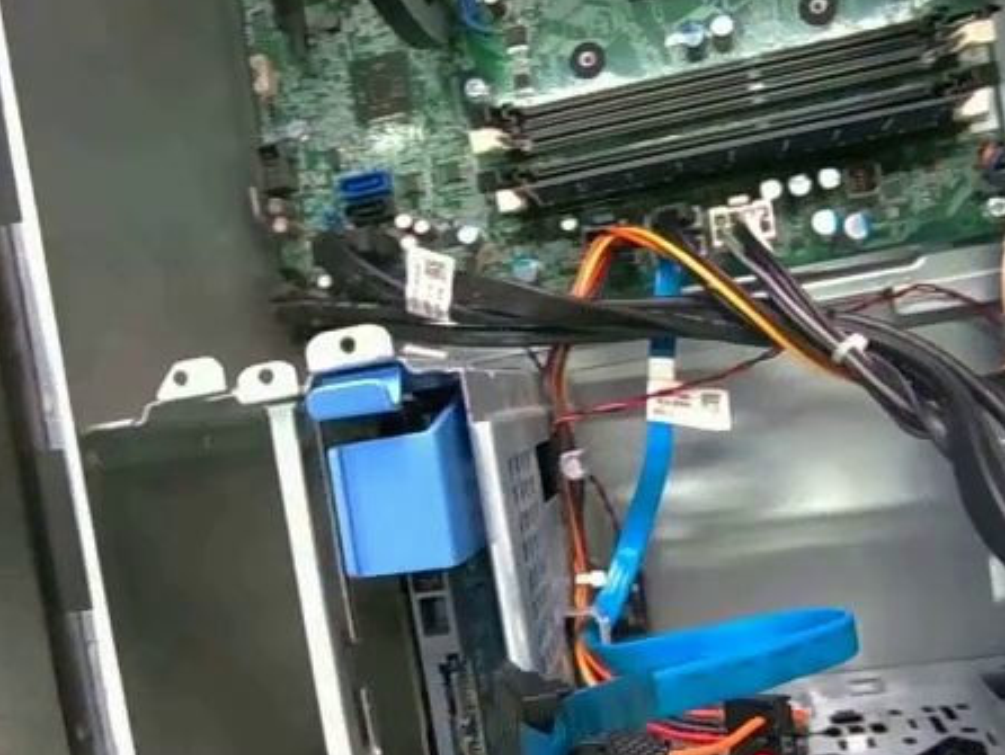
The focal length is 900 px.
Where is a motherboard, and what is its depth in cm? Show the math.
Pixel: (501, 66)
Opposite edges: (252, 85), (996, 78)
Size in the image = sqrt((996 - 252)^2 + (85 - 78)^2) = 744 px
Actual size ≈ 24.2 cm
Distance = focal length * actual size / size in the image = 900 * 24.2 / 744 = 29.3 cm
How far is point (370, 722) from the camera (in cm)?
18.0
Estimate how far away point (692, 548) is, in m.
0.317
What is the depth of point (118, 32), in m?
0.226
